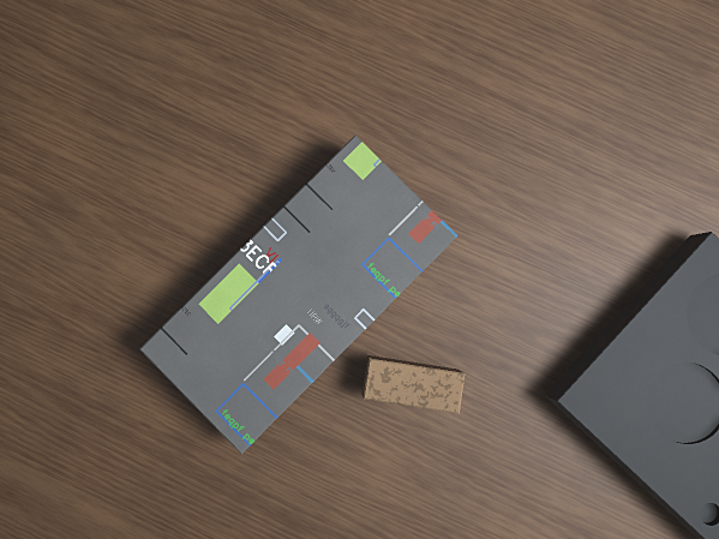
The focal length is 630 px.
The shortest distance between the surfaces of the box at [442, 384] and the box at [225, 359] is 1.3 centimeters.
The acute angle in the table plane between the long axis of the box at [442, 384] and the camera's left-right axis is 9°.
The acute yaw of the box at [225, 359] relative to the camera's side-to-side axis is 45°.
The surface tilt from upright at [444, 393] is 90°.
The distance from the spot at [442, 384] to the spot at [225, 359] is 11.6 centimeters.
